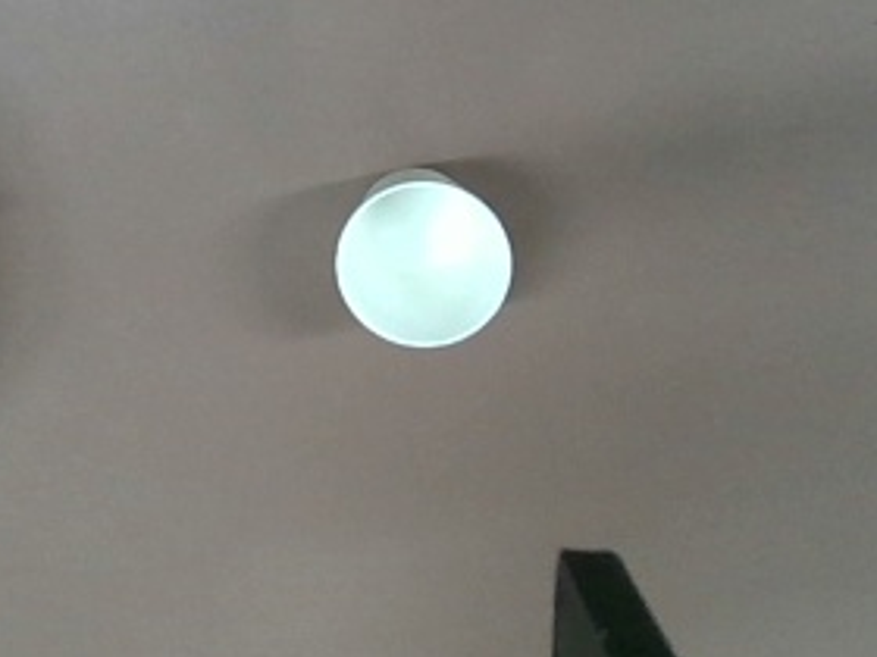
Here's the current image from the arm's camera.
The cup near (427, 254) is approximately 7.7 centimeters in width.
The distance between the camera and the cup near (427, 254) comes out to 53.9 centimeters.
